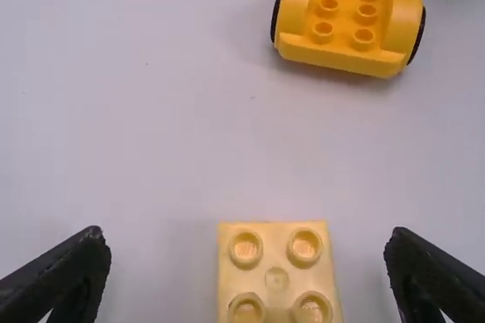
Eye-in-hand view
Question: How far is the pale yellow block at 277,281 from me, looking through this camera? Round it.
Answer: ~0.09 meters

